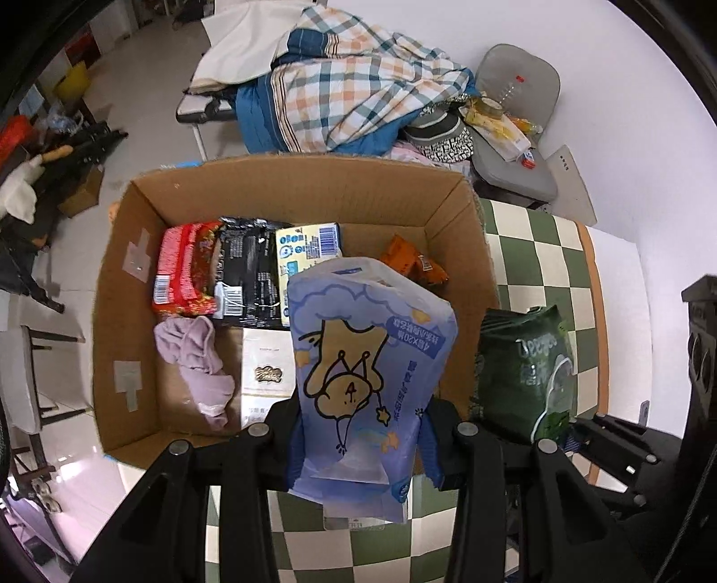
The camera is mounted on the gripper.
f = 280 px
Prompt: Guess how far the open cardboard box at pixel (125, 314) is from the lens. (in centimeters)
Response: About 18.6cm.

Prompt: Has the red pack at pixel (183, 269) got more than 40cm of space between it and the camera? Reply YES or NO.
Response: NO.

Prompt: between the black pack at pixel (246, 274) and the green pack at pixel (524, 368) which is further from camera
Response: The black pack.

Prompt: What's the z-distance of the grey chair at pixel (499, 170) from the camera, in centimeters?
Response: About 76.3cm.

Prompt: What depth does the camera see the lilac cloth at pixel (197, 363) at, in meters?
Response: About 0.207m.

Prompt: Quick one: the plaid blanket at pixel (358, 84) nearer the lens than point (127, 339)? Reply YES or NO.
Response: NO.

